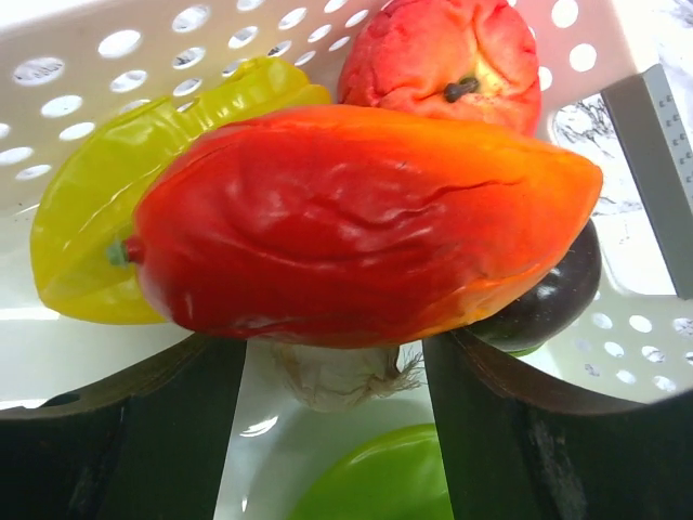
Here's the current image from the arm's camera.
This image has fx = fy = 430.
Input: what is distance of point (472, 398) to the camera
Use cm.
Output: 8.9
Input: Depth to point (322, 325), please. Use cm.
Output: 8.0
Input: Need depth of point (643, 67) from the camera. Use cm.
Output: 12.6
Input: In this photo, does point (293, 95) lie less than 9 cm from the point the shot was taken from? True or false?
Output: False.
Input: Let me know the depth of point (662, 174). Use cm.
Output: 13.5
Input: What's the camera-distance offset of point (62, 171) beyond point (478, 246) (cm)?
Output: 2.7
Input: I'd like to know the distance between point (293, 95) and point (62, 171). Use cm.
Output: 6.4
